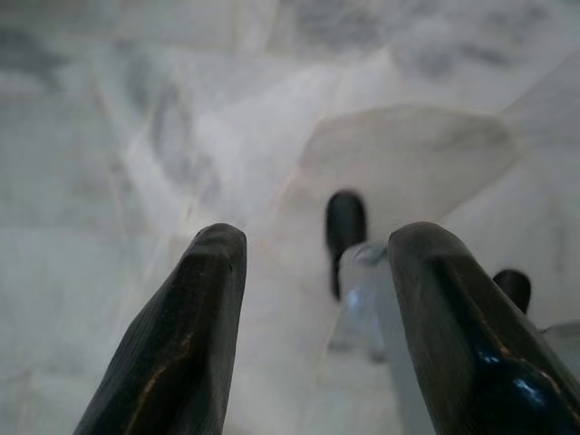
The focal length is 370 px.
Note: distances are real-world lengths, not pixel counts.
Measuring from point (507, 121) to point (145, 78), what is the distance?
2.026ft

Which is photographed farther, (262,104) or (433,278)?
(262,104)

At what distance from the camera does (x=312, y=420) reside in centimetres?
66.4

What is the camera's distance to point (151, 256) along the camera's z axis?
2.139 ft

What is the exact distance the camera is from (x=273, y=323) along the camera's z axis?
64.8 centimetres

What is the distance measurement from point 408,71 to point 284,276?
0.403 metres

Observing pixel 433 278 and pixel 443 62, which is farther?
pixel 443 62

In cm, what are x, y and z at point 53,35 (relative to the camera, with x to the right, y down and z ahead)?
(-47.6, -36.1, 72.4)

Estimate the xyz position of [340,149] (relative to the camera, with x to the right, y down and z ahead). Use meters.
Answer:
(0.079, -0.113, 0.616)

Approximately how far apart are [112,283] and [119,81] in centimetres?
36.1

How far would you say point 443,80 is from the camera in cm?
60.0

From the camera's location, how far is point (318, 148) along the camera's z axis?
618 millimetres

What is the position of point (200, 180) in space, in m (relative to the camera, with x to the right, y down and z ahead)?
(-0.160, -0.063, 0.636)

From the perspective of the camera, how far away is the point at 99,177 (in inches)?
25.68

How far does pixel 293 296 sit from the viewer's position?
0.643 meters

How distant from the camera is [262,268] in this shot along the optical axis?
2.104ft

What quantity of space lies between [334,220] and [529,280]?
1.145 ft

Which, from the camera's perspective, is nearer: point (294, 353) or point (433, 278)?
point (433, 278)

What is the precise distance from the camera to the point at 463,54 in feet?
1.952

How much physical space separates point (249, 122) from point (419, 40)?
309mm
